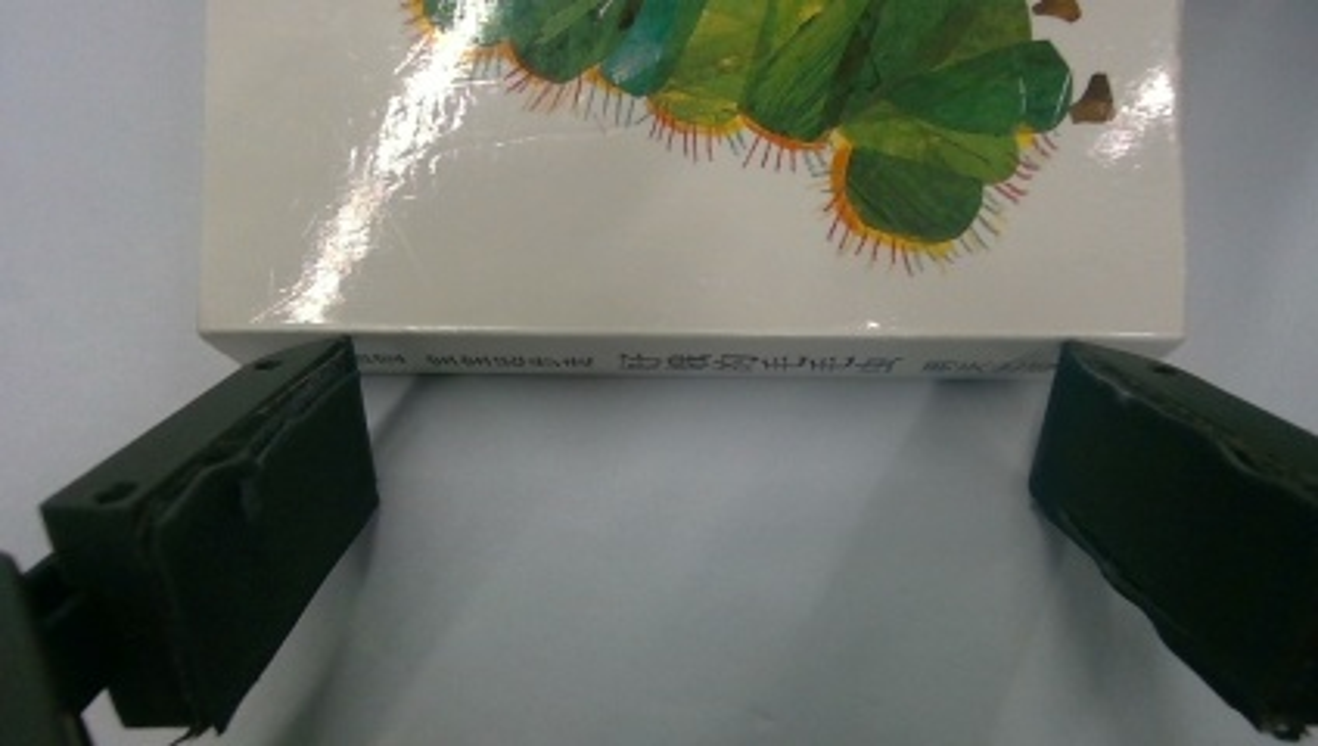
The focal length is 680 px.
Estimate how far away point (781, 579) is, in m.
0.097
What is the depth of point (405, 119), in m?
0.081
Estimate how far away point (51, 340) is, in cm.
10.6
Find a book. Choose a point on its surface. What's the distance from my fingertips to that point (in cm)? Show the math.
Where the fingertips would meet: at (719, 385), depth ≈ 11.2 cm
Book: at (700, 234), depth ≈ 9.0 cm
Ahead = object depth - fingertip depth = 9.0 - 11.2 = -2.2 cm
Right of the fingertips ≈ -0.4 cm
Down from the fingertips ≈ -2.0 cm
Straight-line distance = √(ahead² + right² + down²) = √((-2.2)² + (-0.4)² + (-2.0)²) = 3.0 cm
